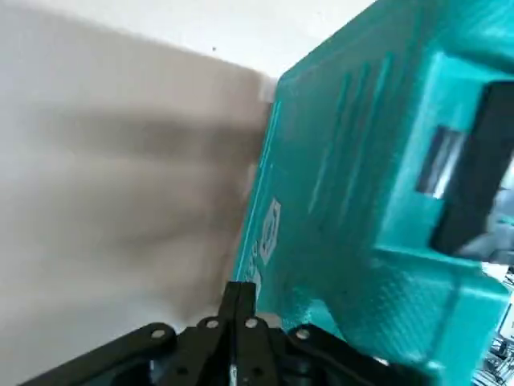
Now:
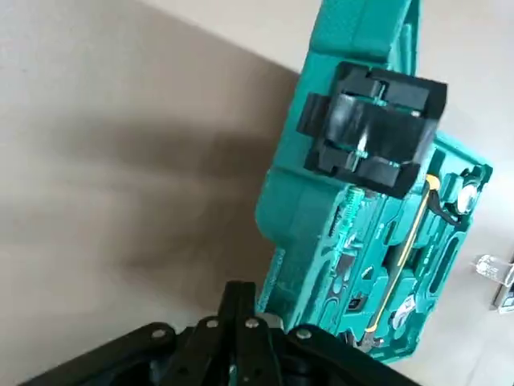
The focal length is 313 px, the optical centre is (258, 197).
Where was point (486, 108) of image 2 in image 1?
hidden
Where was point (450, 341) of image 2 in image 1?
hidden
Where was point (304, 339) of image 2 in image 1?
on the gripper
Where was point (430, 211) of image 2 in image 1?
hidden
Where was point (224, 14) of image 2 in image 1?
out of view
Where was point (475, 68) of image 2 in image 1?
hidden
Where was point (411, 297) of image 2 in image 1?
hidden
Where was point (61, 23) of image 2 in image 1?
out of view
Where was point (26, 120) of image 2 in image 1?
out of view
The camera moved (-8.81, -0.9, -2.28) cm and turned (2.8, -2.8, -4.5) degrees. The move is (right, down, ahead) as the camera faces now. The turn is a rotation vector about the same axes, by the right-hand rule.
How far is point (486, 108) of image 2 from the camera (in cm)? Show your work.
Same point in image 1: hidden, so can't triangulate
Depth ≈ 47.5 cm
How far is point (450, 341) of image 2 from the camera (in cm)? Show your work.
Same point in image 1: hidden, so can't triangulate
Depth ≈ 70.9 cm
